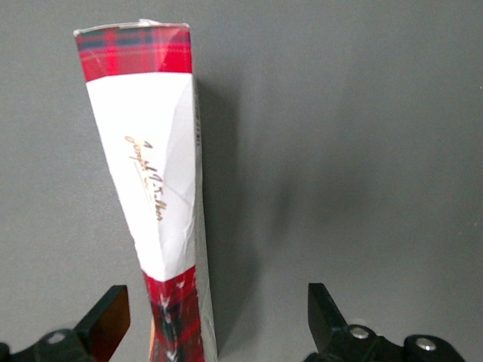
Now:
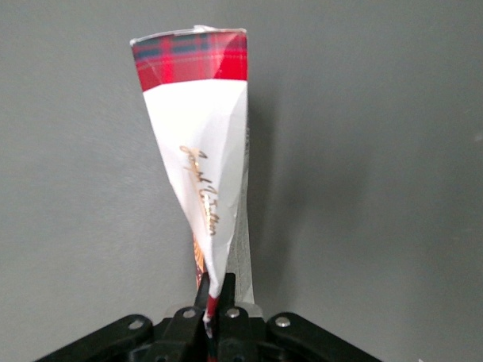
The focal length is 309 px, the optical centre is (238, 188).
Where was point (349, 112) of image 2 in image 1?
[341, 87]
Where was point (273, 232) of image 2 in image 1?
[251, 221]
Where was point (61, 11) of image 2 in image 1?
out of view
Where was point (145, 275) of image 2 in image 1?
[105, 265]
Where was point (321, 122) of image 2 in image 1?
[309, 97]
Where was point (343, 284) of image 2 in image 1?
[327, 281]
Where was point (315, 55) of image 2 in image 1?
[304, 20]
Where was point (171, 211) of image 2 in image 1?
hidden
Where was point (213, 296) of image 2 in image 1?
moved
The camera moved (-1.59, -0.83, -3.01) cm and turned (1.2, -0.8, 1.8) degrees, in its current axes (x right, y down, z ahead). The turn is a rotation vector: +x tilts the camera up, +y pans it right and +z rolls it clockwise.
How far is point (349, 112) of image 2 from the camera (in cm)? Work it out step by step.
Same point in image 1: (341, 87)
Lens distortion: small
With the camera's turn undone = (341, 87) rotated by (-1.2, 0.8, -1.8) degrees = (342, 90)
Disparity in y = 90 − 112 = -22 px
Pixels from centre = 90 − 188 = -98 px
Depth = (focal length × move down − pixels from centre × move ahead) / disparity = (309 × (-0.83) − (-98) × (-3.01)) / (-22) = (-256.47 − 294.98) / (-22) = -551.45 / (-22) = 25.1 cm
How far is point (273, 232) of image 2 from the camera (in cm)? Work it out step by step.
Same point in image 1: (251, 221)
Lens distortion: small
With the camera's turn undone = (251, 221) rotated by (-1.2, 0.8, -1.8) degrees = (256, 227)
Disparity in x = 256 − 273 = -17 px
Pixels from centre = 256 − 238 = 18 px
Depth = (focal length × move right − pixels from centre × move ahead) / disparity = (309 × (-1.59) − 18 × (-3.01)) / (-17) = (-491.31 − (-54.18)) / (-17) = -437.13 / (-17) = 25.7 cm
